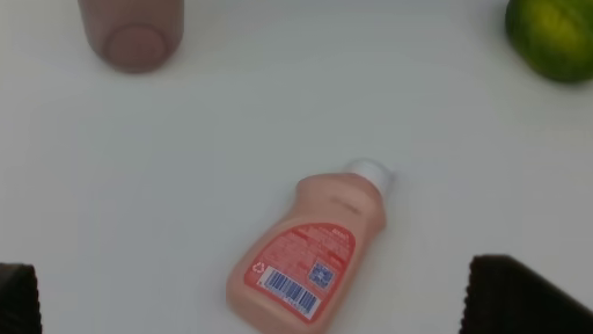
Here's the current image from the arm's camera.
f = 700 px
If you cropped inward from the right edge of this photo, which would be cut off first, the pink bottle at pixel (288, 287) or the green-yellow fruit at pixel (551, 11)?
the green-yellow fruit

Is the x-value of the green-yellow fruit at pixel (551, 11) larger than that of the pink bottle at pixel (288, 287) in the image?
yes

